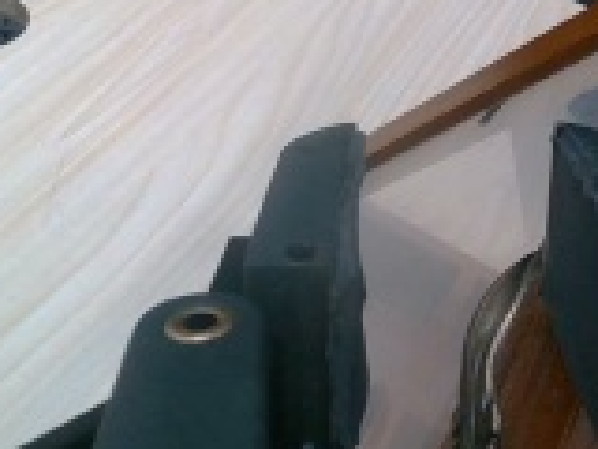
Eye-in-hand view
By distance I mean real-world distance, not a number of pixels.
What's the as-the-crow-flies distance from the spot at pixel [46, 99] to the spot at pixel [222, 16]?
4.5 inches
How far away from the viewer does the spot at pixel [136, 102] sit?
16.5 inches
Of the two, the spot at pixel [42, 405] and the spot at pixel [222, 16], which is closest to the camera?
the spot at pixel [42, 405]
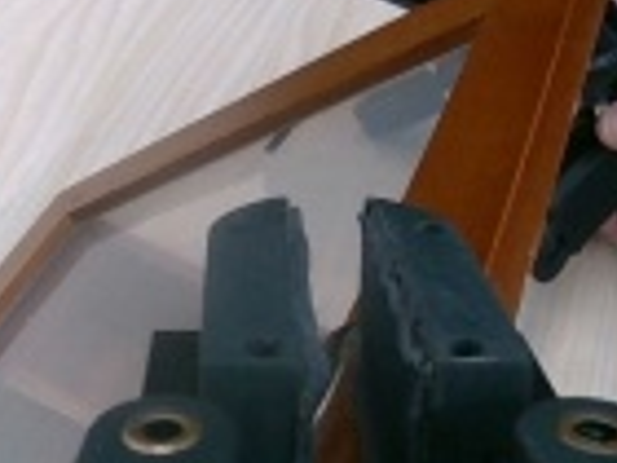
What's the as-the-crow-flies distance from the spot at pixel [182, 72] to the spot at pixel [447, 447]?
16.0 inches
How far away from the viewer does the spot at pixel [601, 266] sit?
17.9 inches
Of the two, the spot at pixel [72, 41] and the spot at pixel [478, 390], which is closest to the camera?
the spot at pixel [478, 390]
